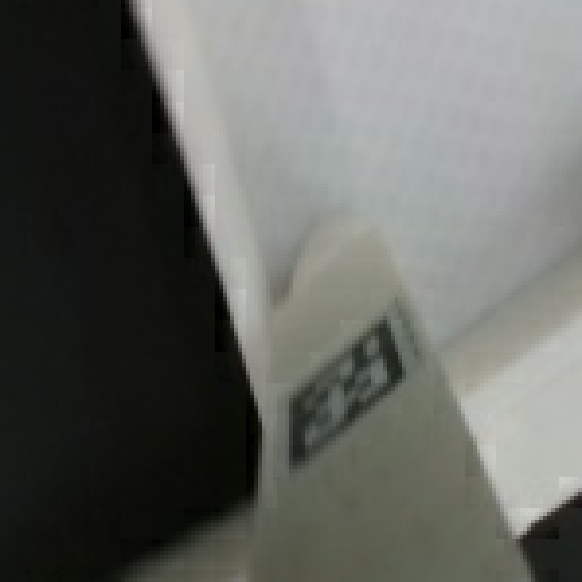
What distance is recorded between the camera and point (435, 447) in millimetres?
90

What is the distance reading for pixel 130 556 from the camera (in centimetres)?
20.0

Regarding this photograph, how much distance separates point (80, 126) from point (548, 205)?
137 millimetres

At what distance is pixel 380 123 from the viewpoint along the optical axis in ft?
0.582

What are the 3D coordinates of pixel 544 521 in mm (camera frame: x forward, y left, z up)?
(196, -84, -43)

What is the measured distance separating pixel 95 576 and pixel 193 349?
0.053 m

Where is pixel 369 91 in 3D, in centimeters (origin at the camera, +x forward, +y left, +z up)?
(17.6, -2.2, 3.2)

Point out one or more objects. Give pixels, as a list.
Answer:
- post (380, 470)

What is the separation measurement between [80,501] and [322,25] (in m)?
0.111

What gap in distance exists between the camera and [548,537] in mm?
197

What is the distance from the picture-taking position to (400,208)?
7.11 inches

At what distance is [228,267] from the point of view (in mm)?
165

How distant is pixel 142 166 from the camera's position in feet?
0.600

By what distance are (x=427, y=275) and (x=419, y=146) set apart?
0.022m

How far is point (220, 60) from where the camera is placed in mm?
176
